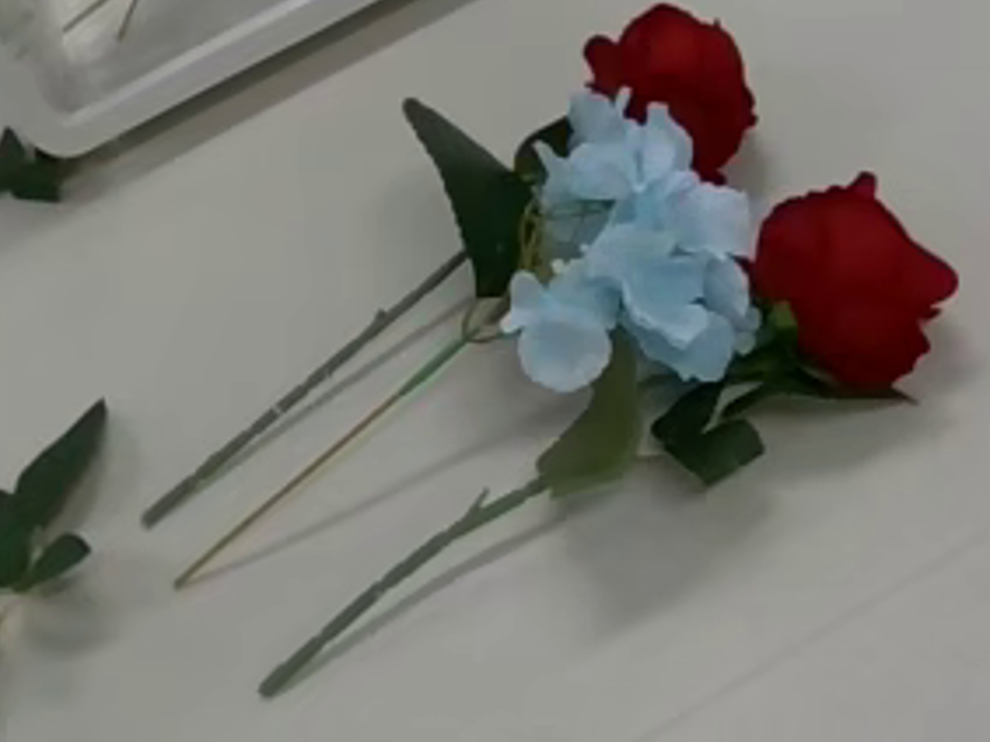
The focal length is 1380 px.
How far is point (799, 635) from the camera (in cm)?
48.4
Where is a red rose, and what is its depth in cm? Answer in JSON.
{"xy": [858, 295], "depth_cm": 51.0}
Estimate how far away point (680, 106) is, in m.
0.60
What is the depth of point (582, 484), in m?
0.52
